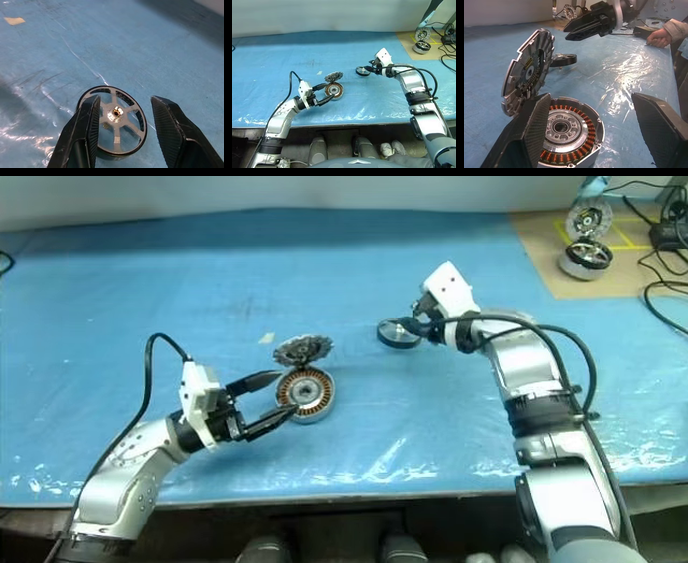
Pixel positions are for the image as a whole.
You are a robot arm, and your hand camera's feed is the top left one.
range delta the spot at pixel (9, 64) minus the spoked rotor at (114, 122) (cm): 4.1
range delta the spot at pixel (128, 40) minus the spot at pixel (114, 115) (cm): 11.9
range delta the spot at pixel (178, 24) minus the spot at pixel (30, 77) (cm): 17.1
